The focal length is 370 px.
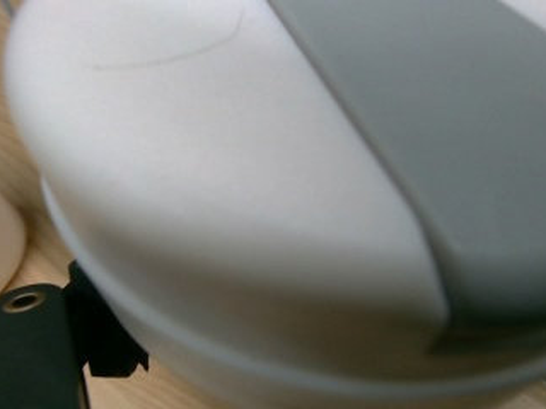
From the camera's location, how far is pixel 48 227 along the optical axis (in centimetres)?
21.3

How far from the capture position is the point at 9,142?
0.854 feet

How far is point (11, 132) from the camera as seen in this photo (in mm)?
267

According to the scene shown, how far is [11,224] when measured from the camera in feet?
0.622

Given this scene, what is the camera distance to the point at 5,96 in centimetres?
29.3
